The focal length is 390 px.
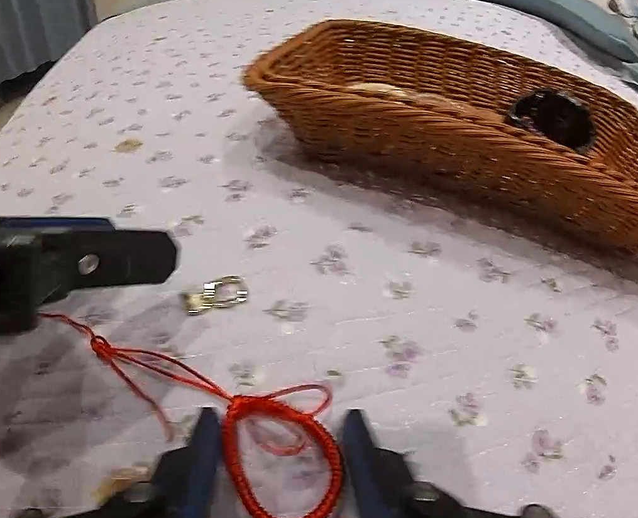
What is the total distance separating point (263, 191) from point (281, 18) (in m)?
0.483

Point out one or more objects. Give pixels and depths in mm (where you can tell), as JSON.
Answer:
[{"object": "red string bracelet", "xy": [283, 462]}, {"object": "wicker basket", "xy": [503, 167], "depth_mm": 179}, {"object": "quilt", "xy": [503, 374], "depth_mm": 136}]

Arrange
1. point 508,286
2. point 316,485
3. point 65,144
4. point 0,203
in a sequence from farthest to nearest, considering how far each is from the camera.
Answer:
point 65,144
point 0,203
point 508,286
point 316,485

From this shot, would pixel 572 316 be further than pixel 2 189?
No

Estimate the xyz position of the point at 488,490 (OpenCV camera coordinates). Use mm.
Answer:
(59, 73, 102)

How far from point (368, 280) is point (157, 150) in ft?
0.549

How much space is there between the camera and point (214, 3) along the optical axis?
68.8cm

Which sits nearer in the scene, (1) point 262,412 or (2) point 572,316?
(1) point 262,412

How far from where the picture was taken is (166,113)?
0.278m

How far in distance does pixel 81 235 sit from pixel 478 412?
14.2 centimetres

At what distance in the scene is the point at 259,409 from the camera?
0.391 feet

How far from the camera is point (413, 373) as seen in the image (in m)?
0.135

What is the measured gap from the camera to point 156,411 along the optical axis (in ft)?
0.383

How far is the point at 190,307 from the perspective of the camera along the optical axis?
150 mm

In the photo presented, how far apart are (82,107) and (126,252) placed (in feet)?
0.982

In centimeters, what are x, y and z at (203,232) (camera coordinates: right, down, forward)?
(-5.5, -1.4, 18.1)

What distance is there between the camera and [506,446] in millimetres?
114

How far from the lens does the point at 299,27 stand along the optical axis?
0.485 meters
